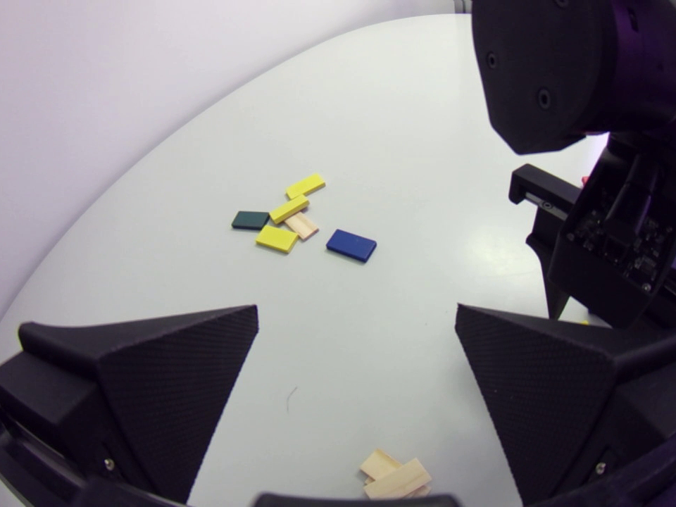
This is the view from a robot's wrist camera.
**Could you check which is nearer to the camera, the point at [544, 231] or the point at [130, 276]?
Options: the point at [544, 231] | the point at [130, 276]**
the point at [544, 231]

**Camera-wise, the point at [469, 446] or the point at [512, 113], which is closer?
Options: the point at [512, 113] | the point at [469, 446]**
the point at [512, 113]

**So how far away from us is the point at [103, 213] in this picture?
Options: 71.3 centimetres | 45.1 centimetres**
45.1 centimetres

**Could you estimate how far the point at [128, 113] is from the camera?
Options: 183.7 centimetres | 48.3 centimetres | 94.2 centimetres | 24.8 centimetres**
48.3 centimetres

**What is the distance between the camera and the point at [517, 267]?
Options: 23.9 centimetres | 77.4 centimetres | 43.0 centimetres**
23.9 centimetres

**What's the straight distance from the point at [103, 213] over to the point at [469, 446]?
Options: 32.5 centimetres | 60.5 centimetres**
60.5 centimetres

